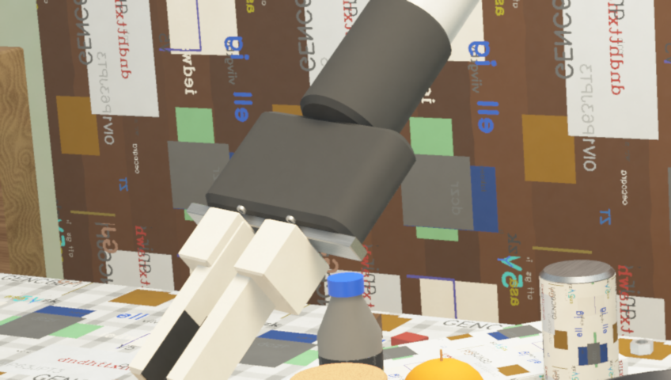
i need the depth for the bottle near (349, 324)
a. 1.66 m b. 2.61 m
a
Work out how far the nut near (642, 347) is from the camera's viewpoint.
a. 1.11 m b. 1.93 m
b
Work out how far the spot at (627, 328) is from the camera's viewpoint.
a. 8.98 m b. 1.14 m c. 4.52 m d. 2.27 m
d
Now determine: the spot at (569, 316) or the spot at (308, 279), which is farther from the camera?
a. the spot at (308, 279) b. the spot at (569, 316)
b
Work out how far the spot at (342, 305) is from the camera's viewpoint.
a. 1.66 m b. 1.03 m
a
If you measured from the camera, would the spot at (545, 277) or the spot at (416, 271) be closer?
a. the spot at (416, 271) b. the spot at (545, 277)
b
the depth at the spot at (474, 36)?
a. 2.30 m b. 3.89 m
a
